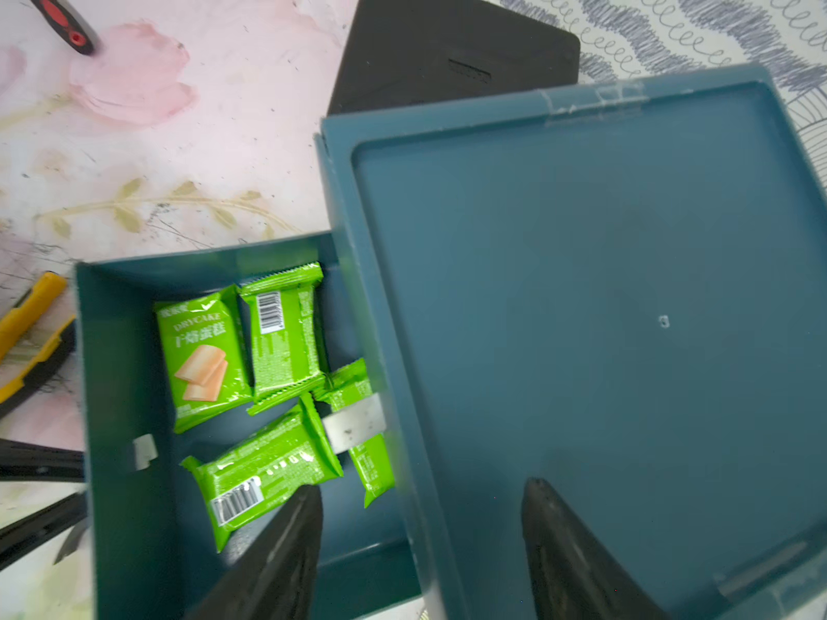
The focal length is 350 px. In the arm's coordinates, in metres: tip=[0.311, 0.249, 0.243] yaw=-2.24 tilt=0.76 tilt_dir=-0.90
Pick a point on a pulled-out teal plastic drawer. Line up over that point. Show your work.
Pulled-out teal plastic drawer: pixel (110, 429)
Spot straight below the gripper: (419, 501)
Error right in the image ~ -0.137 m
Error up in the image ~ 0.013 m
Image right, in the arm's axes = (cos(yaw), sin(yaw)) = (cos(-2.24), sin(-2.24)) = (-0.620, -0.784)
Image up, in the arm's axes = (-sin(yaw), cos(yaw)) = (0.784, -0.620)
Move = error right * image right + error up * image up = -0.137 * (-0.620, -0.784) + 0.013 * (0.784, -0.620) = (0.095, 0.099) m
New position = tip + move = (0.311, 0.249) + (0.095, 0.099) = (0.406, 0.348) m
Distance to move = sqrt(0.095**2 + 0.099**2) = 0.137 m
Lined up already (within 0.02 m)? 0.137 >= 0.02, so no
